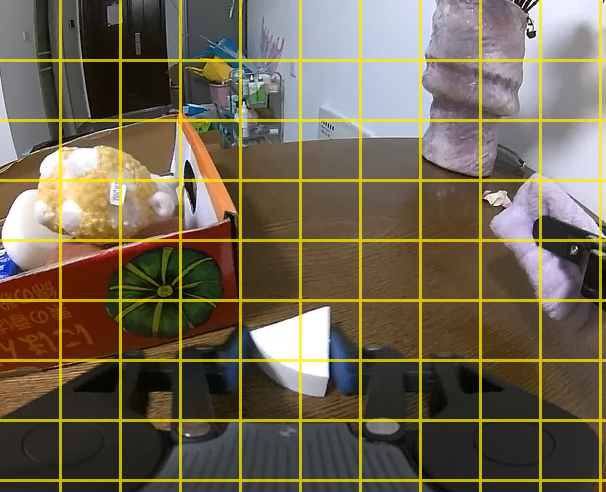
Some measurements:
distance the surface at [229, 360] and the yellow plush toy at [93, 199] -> 10.2cm
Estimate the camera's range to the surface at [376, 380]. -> 8.1cm
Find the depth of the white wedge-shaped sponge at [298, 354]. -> 13.8cm
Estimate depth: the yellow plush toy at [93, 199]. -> 13.1cm
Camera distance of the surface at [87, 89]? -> 319.2cm
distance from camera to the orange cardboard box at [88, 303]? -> 12.0cm
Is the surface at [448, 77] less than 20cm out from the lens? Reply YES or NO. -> NO
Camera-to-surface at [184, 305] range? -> 14.7cm
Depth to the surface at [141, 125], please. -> 27.5cm
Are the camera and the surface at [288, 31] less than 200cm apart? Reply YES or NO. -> YES
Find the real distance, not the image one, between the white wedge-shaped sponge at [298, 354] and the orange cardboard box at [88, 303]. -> 9.8cm
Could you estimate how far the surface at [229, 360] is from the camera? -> 10.2cm
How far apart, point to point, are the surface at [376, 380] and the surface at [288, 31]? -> 179.2cm
